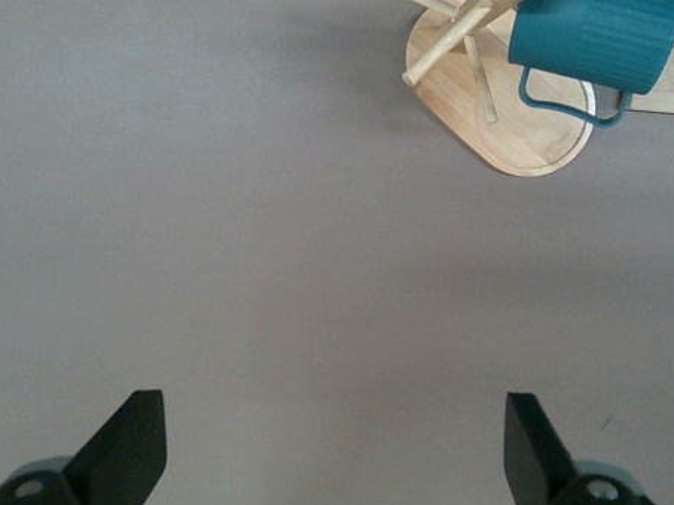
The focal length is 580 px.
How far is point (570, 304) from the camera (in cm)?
64.5
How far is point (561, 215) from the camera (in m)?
0.629
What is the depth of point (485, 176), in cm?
62.0
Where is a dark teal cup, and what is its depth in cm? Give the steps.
Location: (601, 24)
Edges: (516, 13), (666, 60)
Size in the image = √((666 − 516)² + (60 − 13)²) = 157 px
Actual size ≈ 9.7 cm
Distance from the camera = focal length × actual size / size in the image = 580 × 9.7 / 157 = 35.8 cm
